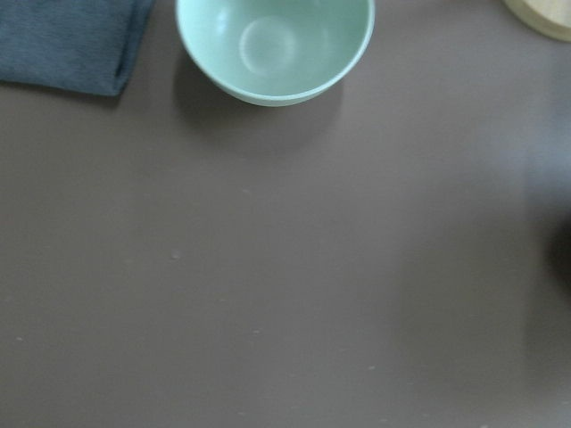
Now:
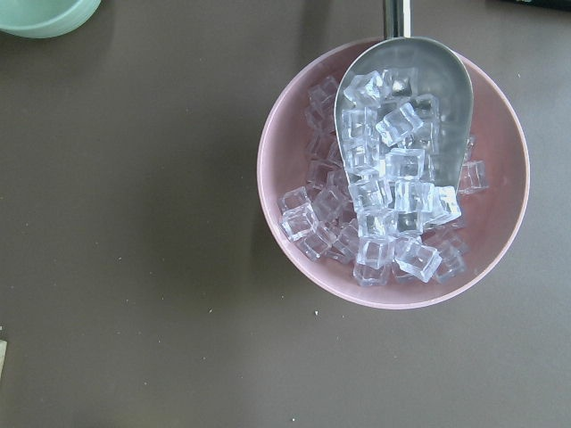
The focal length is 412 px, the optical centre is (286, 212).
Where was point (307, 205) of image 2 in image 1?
out of view
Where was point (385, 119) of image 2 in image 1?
out of view
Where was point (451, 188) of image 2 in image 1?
out of view
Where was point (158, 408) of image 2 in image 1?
out of view
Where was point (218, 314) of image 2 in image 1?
out of view
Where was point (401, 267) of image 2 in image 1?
out of view
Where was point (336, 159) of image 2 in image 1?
out of view
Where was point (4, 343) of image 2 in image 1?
out of view
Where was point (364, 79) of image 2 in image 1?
out of view
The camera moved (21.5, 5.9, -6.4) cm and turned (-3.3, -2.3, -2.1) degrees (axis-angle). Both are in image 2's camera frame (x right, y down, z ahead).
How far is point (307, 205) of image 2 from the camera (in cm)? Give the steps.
Match in image 1: out of view, so can't triangulate
Depth by eye: about 32.7 cm
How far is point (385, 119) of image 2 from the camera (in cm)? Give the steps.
Match in image 1: out of view, so can't triangulate
Depth by eye: about 30.1 cm
